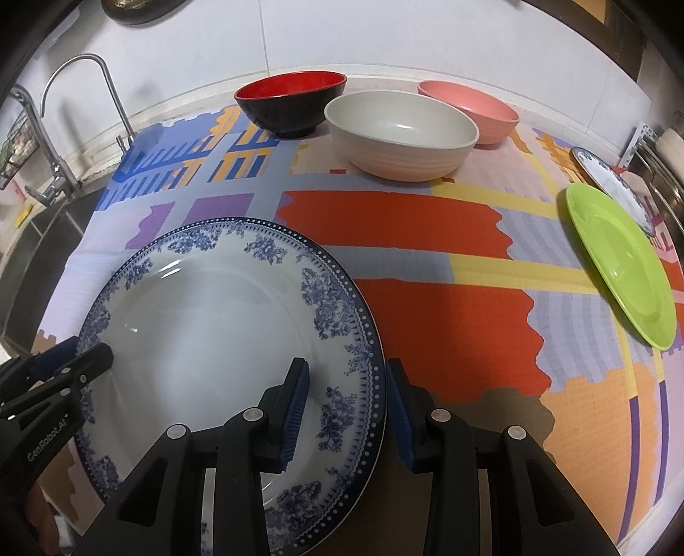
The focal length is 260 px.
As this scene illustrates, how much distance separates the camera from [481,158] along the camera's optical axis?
22.9 centimetres

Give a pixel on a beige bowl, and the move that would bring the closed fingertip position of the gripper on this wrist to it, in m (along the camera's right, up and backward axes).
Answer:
[402,134], offset (0.053, 0.192, -0.088)

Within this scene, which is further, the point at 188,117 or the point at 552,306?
the point at 188,117

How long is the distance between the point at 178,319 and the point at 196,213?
0.326 feet

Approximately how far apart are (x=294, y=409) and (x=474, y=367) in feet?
0.308

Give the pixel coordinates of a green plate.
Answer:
(624,265)

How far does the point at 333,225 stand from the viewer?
0.571 feet

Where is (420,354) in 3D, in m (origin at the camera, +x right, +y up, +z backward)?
(0.038, -0.030, -0.128)

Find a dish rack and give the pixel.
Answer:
(658, 162)

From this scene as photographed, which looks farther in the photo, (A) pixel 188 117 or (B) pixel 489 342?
(A) pixel 188 117

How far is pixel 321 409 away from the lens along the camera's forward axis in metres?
0.108

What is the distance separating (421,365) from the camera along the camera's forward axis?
12.6 centimetres

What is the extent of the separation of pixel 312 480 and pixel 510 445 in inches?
3.04

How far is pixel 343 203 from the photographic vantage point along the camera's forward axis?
18.5cm

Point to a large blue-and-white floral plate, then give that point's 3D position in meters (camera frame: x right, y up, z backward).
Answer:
(222, 333), at (-0.068, -0.021, -0.134)

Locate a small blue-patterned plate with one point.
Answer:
(611, 184)

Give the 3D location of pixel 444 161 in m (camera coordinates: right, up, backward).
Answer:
(0.068, 0.092, -0.156)

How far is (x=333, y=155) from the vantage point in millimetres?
221

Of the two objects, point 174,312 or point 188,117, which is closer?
point 174,312

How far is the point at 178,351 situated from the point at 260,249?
0.079 m

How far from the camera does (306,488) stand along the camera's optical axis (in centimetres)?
8.7

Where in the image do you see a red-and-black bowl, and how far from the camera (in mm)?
[293, 102], 181 mm

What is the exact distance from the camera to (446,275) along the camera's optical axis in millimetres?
153
